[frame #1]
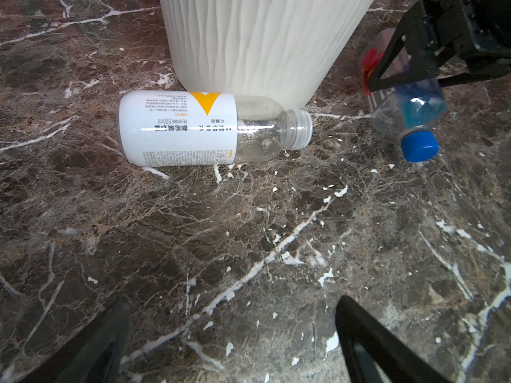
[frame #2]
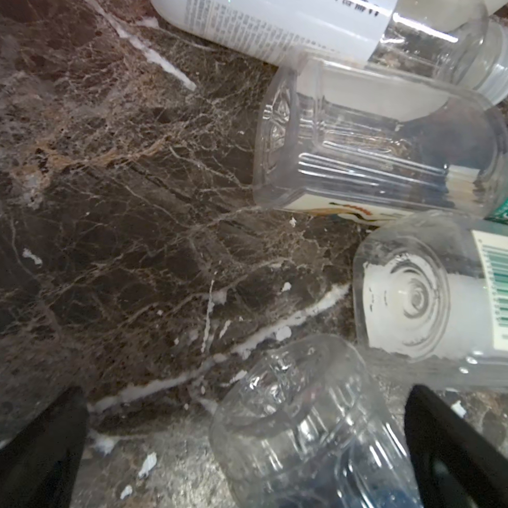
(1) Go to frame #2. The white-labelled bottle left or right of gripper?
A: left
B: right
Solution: B
